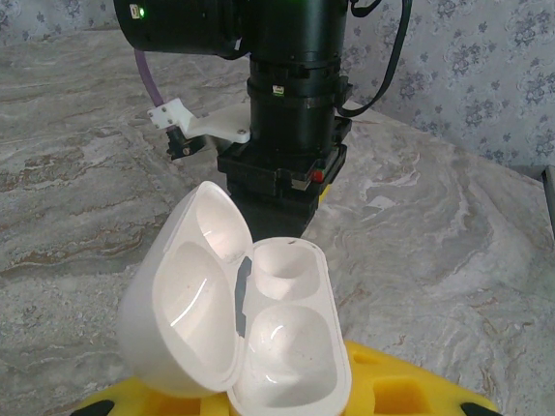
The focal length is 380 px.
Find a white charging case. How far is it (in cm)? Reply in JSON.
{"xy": [224, 312], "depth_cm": 6.9}
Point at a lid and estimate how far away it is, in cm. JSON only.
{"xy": [182, 321], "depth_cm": 5.9}
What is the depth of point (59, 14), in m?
0.55
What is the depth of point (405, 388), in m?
0.07
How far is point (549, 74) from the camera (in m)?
0.54
